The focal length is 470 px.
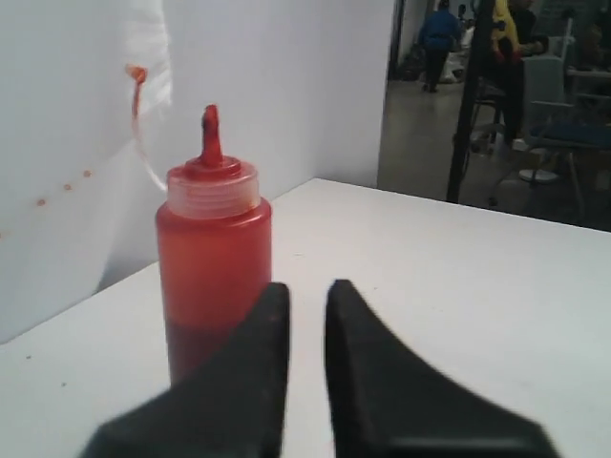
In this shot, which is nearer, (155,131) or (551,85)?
(155,131)

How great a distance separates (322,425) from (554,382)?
183mm

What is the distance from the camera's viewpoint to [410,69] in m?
4.379

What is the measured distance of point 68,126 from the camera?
1.261 feet

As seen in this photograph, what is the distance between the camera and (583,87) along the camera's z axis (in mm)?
3229

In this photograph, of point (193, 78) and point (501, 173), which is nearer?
point (193, 78)

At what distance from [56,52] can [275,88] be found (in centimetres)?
29.9

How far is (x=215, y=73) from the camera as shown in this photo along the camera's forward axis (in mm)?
522

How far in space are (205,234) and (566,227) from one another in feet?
1.846

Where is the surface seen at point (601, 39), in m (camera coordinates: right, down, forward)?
(2.105, -1.192, 3.352)

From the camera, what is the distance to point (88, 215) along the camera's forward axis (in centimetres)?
44.2

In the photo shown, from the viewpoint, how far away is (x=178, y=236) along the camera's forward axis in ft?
0.880

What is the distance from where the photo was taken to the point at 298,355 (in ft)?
1.266

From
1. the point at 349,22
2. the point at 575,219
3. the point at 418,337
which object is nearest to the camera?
the point at 418,337

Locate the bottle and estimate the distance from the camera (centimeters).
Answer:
(212, 277), 27.2 centimeters

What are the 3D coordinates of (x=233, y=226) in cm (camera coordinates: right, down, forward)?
(-4.0, 1.1, 26.7)

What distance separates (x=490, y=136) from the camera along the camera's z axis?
3554 mm

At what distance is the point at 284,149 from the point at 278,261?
0.694 feet
